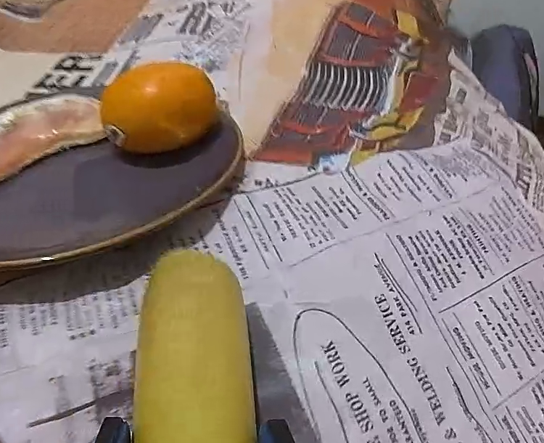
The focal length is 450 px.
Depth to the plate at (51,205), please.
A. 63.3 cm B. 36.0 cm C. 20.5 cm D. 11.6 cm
C
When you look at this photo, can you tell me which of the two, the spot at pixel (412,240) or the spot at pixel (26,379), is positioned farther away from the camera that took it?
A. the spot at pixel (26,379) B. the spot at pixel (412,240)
B
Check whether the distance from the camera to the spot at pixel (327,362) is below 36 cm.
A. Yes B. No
A
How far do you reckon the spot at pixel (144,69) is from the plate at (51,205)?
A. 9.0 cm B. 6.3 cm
A
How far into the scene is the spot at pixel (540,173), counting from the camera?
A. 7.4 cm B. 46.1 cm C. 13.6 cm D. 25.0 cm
D
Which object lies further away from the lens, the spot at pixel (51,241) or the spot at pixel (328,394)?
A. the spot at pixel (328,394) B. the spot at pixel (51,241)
B
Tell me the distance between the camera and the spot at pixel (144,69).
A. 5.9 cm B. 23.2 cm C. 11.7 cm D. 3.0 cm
B
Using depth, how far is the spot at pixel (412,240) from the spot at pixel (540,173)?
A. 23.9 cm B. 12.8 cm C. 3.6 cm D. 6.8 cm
B
